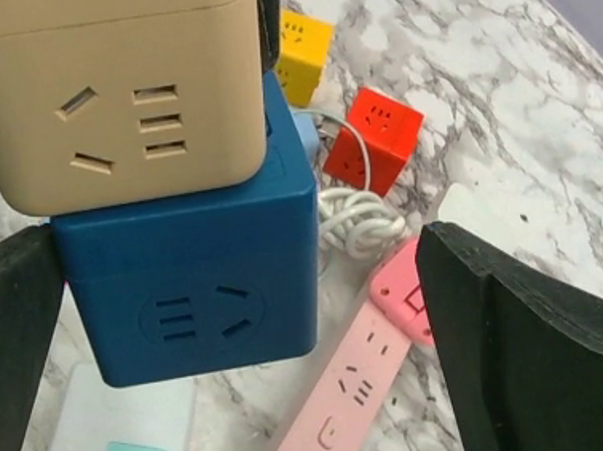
If I pad the canvas so the blue cube socket ends up centred, which side needs no padding, right or left? Right
If the image were rotated 90 degrees counterclockwise, would the pink plug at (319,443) be below or above the blue cube socket? Above
In a depth image where larger numbers mean farther from the camera, which would have the smaller value, the blue cube socket or the pink plug? The blue cube socket
If you spun the picture half a turn, which of the blue cube socket or the pink plug would sit lower in the frame? The blue cube socket
